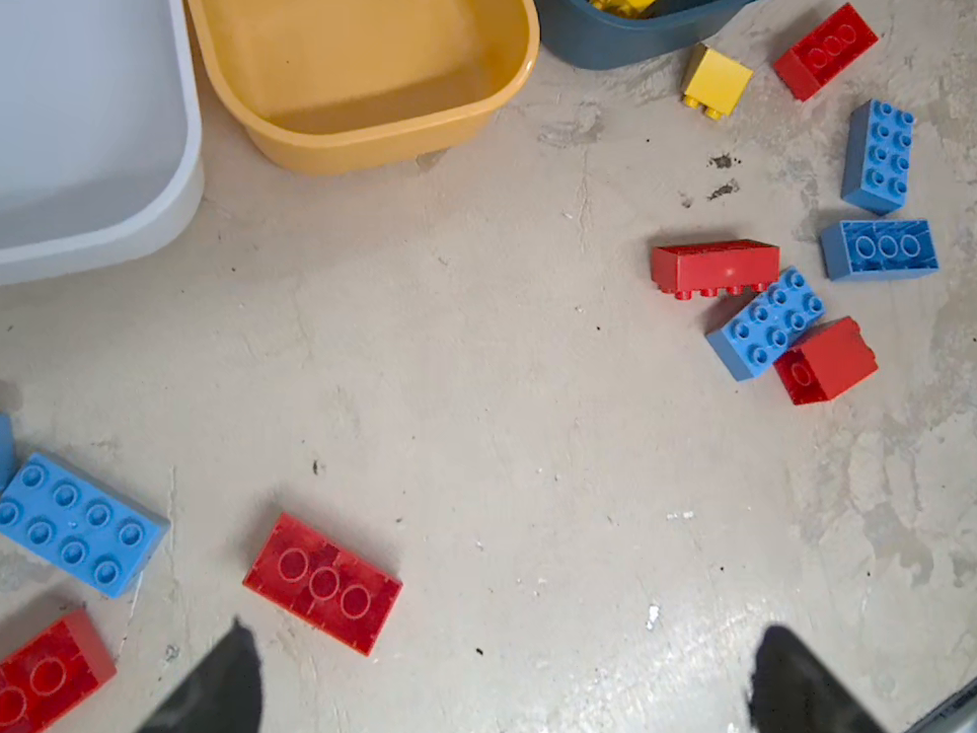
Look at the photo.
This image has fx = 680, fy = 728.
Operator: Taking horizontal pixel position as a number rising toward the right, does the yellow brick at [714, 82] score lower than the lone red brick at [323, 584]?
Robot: No.
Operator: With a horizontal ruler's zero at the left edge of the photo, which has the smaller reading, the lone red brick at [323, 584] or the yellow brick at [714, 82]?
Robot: The lone red brick.
